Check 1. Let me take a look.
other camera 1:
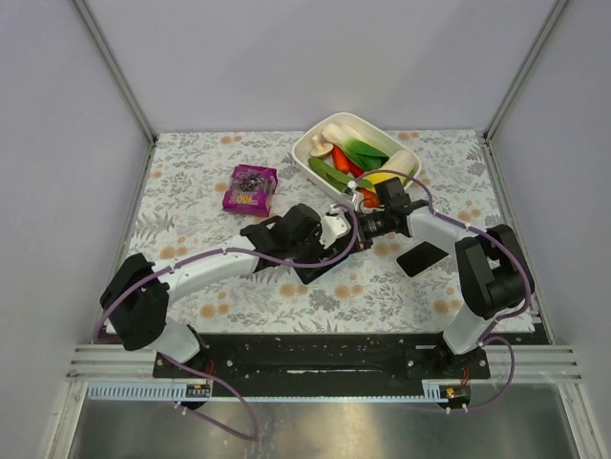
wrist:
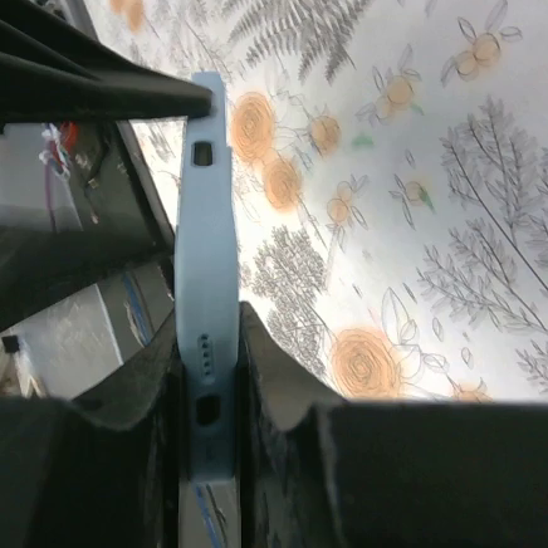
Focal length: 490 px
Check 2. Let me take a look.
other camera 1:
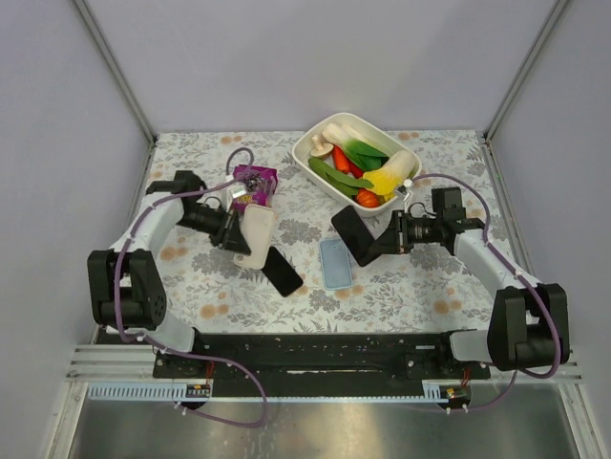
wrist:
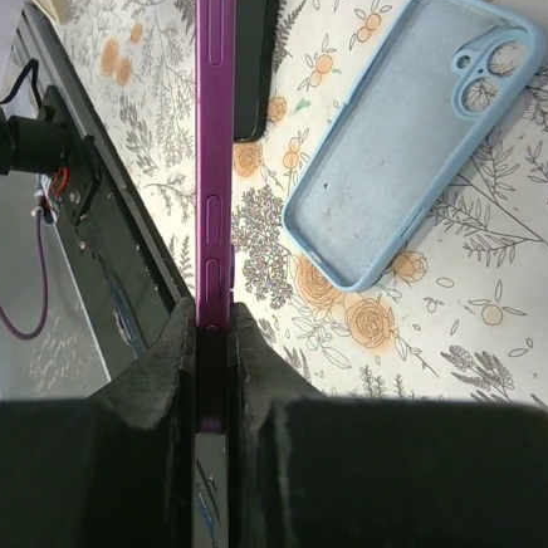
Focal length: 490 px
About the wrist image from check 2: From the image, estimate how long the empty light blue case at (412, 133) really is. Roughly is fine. The estimate for the length of the empty light blue case at (412, 133) is 15 cm.
